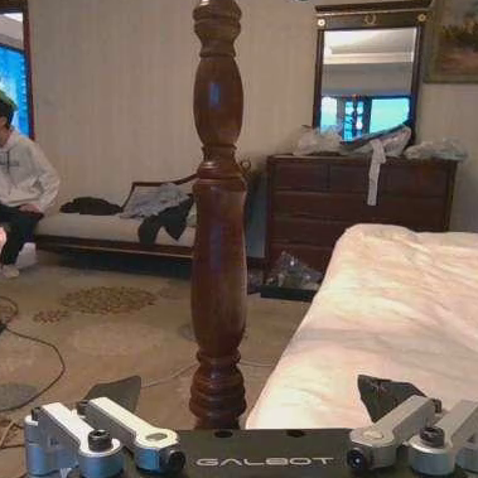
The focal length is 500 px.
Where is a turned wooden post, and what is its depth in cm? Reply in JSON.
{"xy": [218, 191], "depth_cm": 79.4}
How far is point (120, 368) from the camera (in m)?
2.09
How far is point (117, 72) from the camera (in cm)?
399.4
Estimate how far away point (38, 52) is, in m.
4.14
